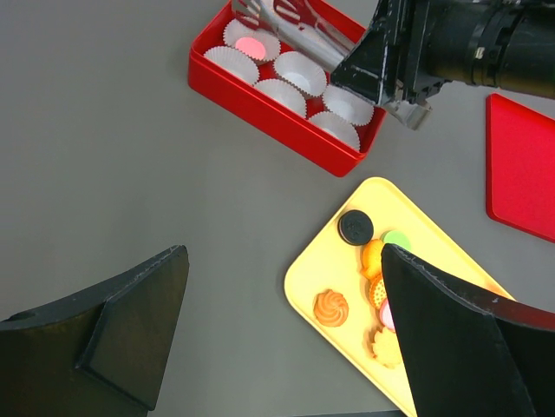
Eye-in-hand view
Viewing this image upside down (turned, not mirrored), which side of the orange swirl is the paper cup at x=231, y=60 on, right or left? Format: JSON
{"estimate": "right"}
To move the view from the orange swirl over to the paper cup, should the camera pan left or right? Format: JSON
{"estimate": "left"}
